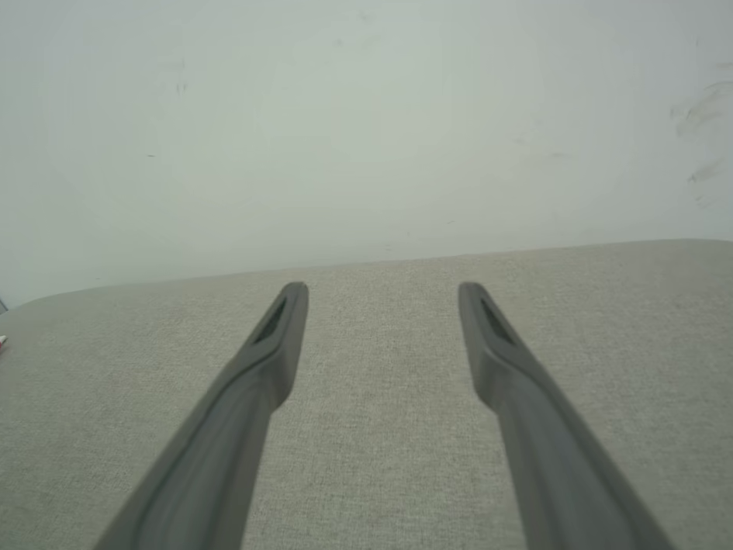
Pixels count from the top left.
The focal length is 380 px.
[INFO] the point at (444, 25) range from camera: 47.6 cm
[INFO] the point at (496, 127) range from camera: 52.8 cm
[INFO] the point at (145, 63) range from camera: 56.2 cm
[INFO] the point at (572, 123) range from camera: 50.8 cm
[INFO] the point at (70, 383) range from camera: 37.5 cm
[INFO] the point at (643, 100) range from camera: 47.8 cm
